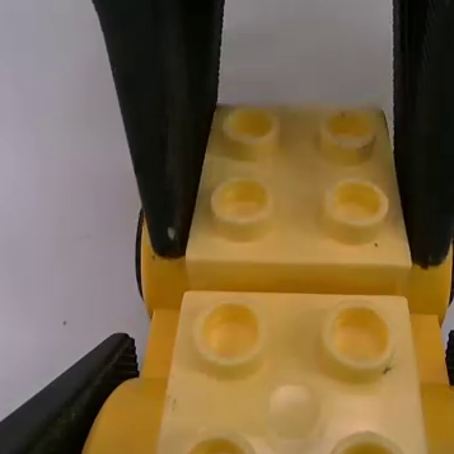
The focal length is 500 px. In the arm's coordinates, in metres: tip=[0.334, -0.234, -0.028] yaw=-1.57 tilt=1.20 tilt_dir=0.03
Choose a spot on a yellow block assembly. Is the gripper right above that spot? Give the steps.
Yellow block assembly: at (296, 328)
Going straight down, the gripper lands at: (290, 359)
Error right in the image: about 0.003 m
Error up in the image: about -0.009 m (measured in the arm's xy plane; from this camera angle, the point appears above the landing spot)
Image right, in the arm's axes = (cos(yaw), sin(yaw)) = (cos(-1.57), sin(-1.57)) = (0.001, -1.000)
Image up, in the arm's axes = (-sin(yaw), cos(yaw)) = (1.000, 0.001)
Move = error right * image right + error up * image up = 0.003 * (0.001, -1.000) + (-0.009) * (1.000, 0.001) = (-0.009, -0.003) m
New position = tip + move = (0.334, -0.234) + (-0.009, -0.003) = (0.325, -0.237) m
Length of the move = sqrt((-0.009)^2 + (-0.003)^2) = 0.009 m
Lined up (within 0.02 m)? 0.009 < 0.02, so yes
